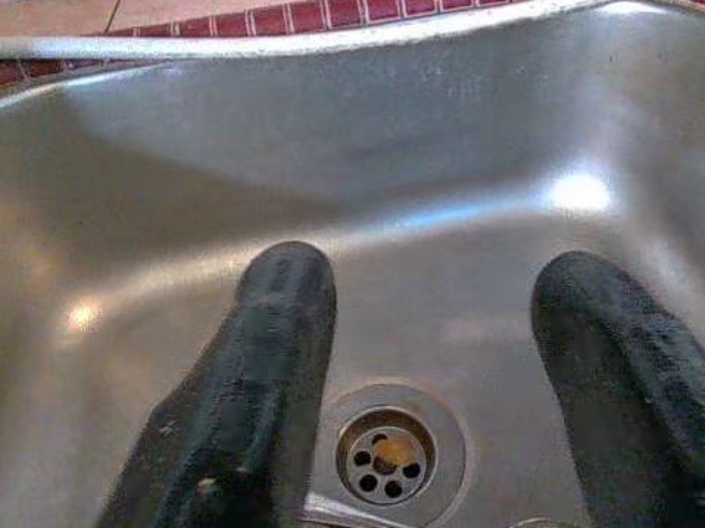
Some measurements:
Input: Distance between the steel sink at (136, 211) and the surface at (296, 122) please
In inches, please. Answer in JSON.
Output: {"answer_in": 4.2}
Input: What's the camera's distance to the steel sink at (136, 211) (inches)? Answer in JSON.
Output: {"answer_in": 13.7}
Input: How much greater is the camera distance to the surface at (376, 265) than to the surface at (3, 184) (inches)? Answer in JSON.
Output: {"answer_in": 3.3}
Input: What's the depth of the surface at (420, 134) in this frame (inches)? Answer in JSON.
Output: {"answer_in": 13.5}
